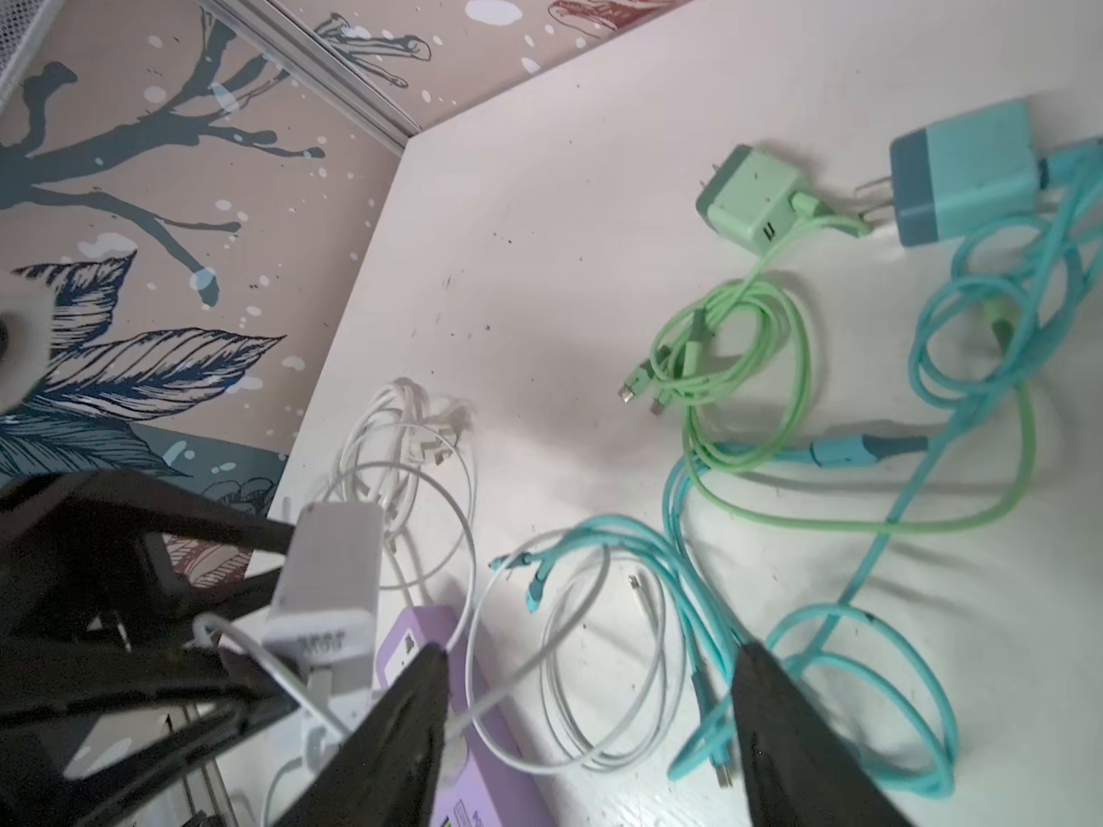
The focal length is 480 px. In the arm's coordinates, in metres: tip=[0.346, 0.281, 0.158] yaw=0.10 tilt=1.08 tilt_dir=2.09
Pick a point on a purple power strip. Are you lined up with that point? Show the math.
Purple power strip: pixel (487, 795)
Going straight down, the gripper lands at: (798, 657)
Gap right in the image ≈ -0.152 m
Gap up in the image ≈ -0.056 m
Image right, in the arm's axes = (cos(yaw), sin(yaw)) = (cos(0.10), sin(0.10)) = (0.995, 0.100)
Image up, in the arm's axes = (-sin(yaw), cos(yaw)) = (-0.100, 0.995)
Move = gap right * image right + gap up * image up = -0.152 * (0.995, 0.100) + (-0.056) * (-0.100, 0.995) = (-0.146, -0.071) m
New position = tip + move = (0.346, 0.281) + (-0.146, -0.071) = (0.200, 0.210) m
Length of the move = sqrt((-0.146)^2 + (-0.071)^2) = 0.162 m
Lined up (within 0.02 m)? 0.162 >= 0.02, so no
